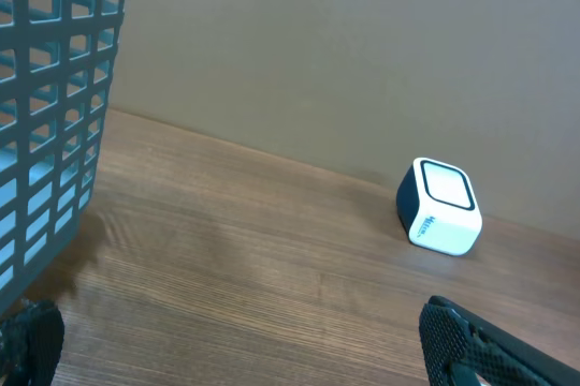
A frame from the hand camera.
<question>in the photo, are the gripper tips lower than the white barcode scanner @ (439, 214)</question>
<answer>yes</answer>
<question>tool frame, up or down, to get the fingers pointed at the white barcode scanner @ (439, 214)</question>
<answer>down</answer>
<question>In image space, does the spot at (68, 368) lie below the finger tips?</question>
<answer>yes</answer>
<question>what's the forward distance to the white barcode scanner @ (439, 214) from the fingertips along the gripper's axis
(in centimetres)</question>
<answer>roughly 32.7 cm</answer>
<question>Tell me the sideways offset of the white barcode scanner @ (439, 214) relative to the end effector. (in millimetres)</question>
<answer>256 mm to the right</answer>
